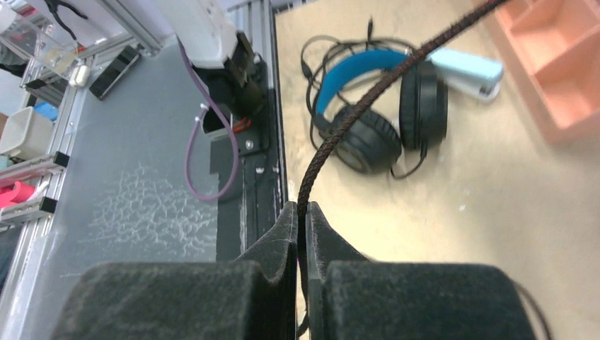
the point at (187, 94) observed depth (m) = 0.640
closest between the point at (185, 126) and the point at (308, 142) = point at (308, 142)
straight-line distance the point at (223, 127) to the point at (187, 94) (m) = 0.150
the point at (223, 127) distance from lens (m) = 0.560
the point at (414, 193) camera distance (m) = 0.412
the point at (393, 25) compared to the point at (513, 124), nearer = point at (513, 124)
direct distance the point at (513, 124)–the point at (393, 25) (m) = 0.265
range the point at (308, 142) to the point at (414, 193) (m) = 0.184
